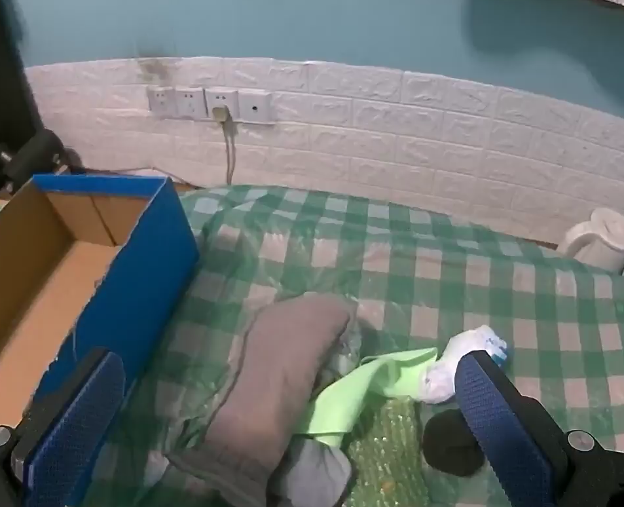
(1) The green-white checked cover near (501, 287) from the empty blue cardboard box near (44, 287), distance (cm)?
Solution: ~55.2 cm
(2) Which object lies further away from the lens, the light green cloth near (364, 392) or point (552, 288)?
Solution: point (552, 288)
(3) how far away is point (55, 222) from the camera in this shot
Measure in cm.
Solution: ~45.9 cm
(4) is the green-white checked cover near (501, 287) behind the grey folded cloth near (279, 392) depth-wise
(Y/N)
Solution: Y
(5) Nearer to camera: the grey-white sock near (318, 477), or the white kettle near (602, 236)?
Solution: the grey-white sock
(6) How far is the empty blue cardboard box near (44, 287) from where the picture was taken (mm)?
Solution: ~430 mm
